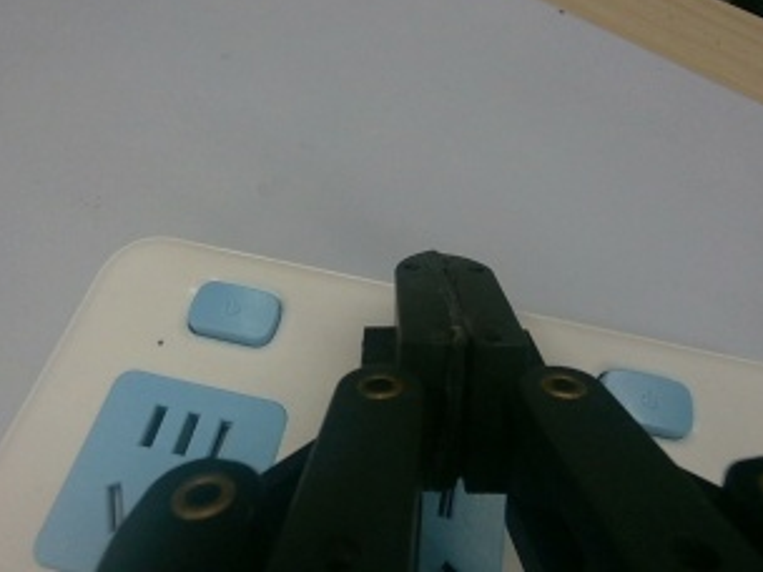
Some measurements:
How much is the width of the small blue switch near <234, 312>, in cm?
1.2
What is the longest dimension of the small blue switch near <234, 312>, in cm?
1.8
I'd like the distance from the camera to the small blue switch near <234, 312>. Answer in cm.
11.1
